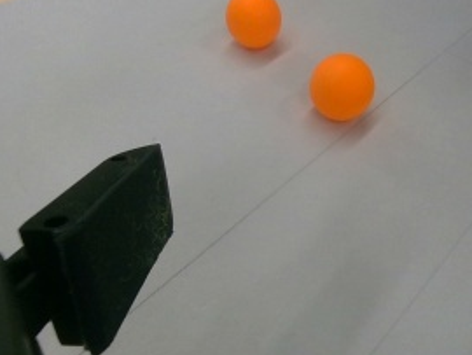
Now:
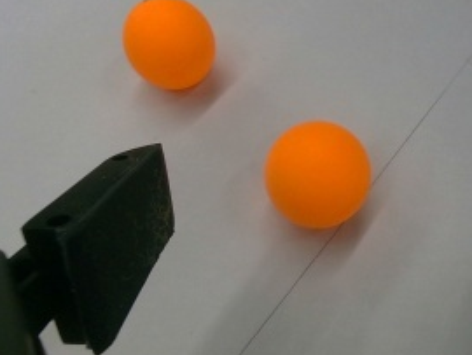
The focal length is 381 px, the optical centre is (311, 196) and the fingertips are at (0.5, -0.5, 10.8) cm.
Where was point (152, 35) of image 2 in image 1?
[246, 7]
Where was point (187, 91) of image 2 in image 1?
[259, 51]
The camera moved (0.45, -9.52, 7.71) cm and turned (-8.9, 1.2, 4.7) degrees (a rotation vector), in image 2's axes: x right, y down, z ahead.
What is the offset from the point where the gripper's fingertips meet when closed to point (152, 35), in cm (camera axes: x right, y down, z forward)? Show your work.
Match in image 1: (246, 7)
Lens distortion: small
Corrected for the turn = (246, 7) rotated by (8.9, -1.2, -4.7) degrees = (212, -67)
Disparity in y = -67 - 35 = -102 px
Pixels from centre = -67 - 196 = -263 px
Depth = (focal length × move down - pixels from centre × move ahead) / disparity = (381 × (-9.52) - (-263) × 7.71) / (-102) = (-3627.12 - (-2027.73)) / (-102) = -1599.39 / (-102) = 15.7 cm
Right of the camera = (x - centre x) × depth / focal length = (152 - 311) × 15.7 / 381 = -6.6 cm
Down from the camera = (y - centre y) × depth / focal length = (35 - 196) × 15.7 / 381 = -6.6 cm
Offset = (right, down, depth) - fingertips = (-6.6, -6.6, 15.7) - (0.5, -0.5, 10.8) = (-7.1, -6.1, 4.9) cm
Would closing now pinch that exact spot? no
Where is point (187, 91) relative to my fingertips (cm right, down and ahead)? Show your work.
Match in image 1: (259, 51)
Lens distortion: small
Corrected for the turn = (259, 51) rotated by (8.9, -1.2, -4.7) degrees = (231, -17)
Disparity in y = -17 - 91 = -108 px
Pixels from centre = -17 - 196 = -213 px
Depth = (focal length × move down - pixels from centre × move ahead) / disparity = (381 × (-9.52) - (-213) × 7.71) / (-108) = (-3627.12 - (-1642.23)) / (-108) = -1984.89 / (-108) = 18.4 cm
Right of the camera = (x - centre x) × depth / focal length = (187 - 311) × 18.4 / 381 = -6.0 cm
Down from the camera = (y - centre y) × depth / focal length = (91 - 196) × 18.4 / 381 = -5.1 cm
Offset = (right, down, depth) - fingertips = (-6.0, -5.1, 18.4) - (0.5, -0.5, 10.8) = (-6.5, -4.6, 7.6) cm
Would closing now pinch that exact spot? no
